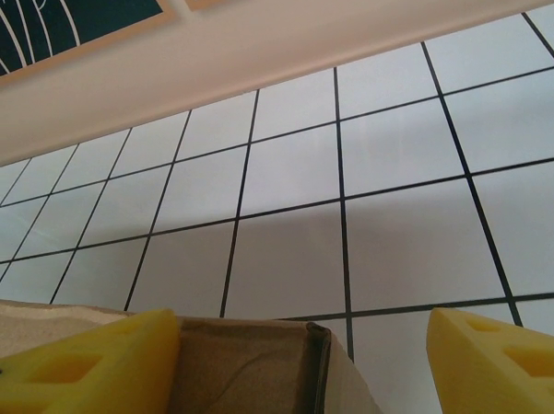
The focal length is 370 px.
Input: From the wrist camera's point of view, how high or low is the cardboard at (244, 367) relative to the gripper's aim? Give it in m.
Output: Down: 0.007 meters.
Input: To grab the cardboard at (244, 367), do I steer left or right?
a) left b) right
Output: a)
